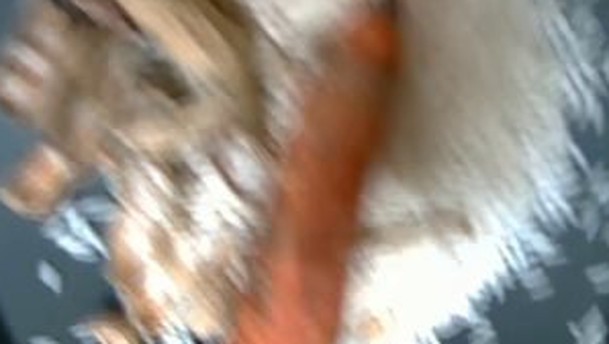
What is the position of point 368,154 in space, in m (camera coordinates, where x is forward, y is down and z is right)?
(0.125, -0.003, 0.012)

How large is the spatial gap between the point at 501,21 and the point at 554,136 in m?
0.028

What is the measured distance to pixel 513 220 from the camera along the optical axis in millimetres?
148

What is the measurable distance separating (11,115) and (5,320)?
0.057 m

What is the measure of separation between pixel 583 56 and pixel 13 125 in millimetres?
118

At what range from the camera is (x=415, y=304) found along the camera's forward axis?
16.0 cm

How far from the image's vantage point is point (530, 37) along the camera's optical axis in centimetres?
12.9

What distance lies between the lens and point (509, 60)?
0.131 meters

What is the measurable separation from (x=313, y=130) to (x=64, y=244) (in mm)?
72

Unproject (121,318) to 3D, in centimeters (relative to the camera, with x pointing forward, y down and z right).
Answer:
(16.6, 3.6, -4.4)

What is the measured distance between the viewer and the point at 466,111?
0.447 feet

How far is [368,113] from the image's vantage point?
0.404 feet

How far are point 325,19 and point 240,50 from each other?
17 millimetres

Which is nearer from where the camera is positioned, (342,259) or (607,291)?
(342,259)

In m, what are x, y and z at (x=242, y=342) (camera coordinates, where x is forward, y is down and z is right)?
(0.135, 0.035, -0.012)

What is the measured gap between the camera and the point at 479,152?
141 mm

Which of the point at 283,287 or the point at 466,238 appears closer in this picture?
the point at 283,287

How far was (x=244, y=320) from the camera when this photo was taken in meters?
0.133

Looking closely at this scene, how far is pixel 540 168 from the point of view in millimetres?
142

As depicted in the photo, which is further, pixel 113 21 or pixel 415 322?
pixel 415 322

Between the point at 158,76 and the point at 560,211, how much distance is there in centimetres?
9.2
